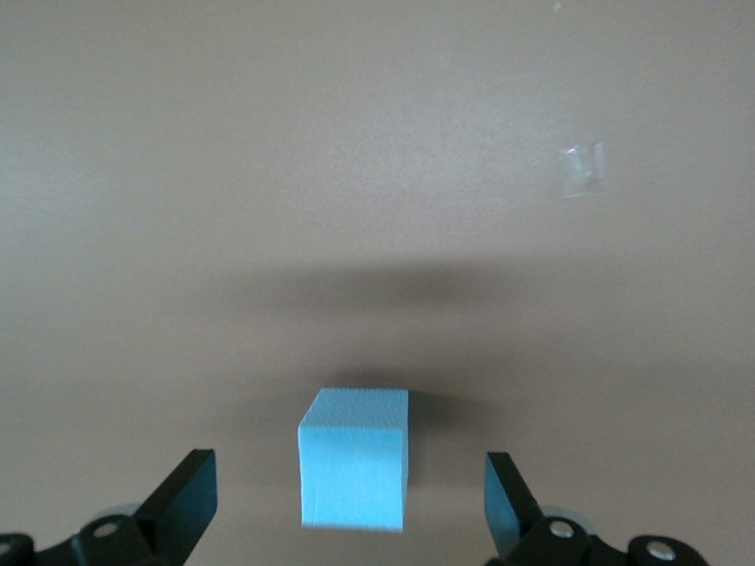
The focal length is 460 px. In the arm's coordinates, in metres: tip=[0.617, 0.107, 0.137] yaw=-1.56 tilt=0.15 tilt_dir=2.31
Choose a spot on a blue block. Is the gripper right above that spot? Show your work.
Blue block: at (352, 429)
Spot straight below the gripper: (389, 343)
Offset right in the image ~ -0.014 m
Offset up in the image ~ -0.029 m
Image right, in the arm's axes = (cos(yaw), sin(yaw)) = (cos(-1.56), sin(-1.56)) = (0.011, -1.000)
Image up, in the arm's axes = (-sin(yaw), cos(yaw)) = (1.000, 0.011)
Move = offset right * image right + offset up * image up = -0.014 * (0.011, -1.000) + (-0.029) * (1.000, 0.011) = (-0.029, 0.014) m
New position = tip + move = (0.617, 0.107) + (-0.029, 0.014) = (0.588, 0.121) m
Length of the move = sqrt((-0.029)**2 + 0.014**2) = 0.032 m
Lined up (within 0.02 m)? 0.032 >= 0.02, so no
